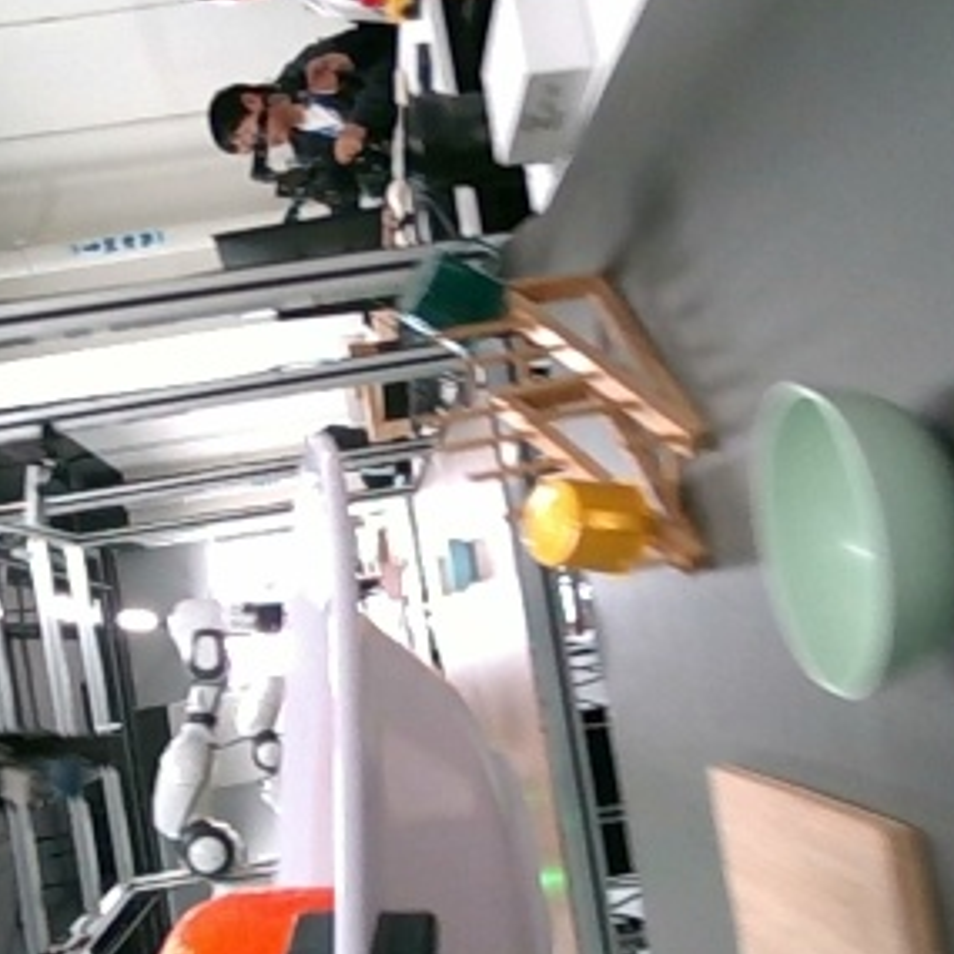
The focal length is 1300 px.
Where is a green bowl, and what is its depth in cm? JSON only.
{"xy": [865, 470], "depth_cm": 50.0}
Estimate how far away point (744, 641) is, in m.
0.88
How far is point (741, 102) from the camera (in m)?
0.72
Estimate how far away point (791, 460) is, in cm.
59.8
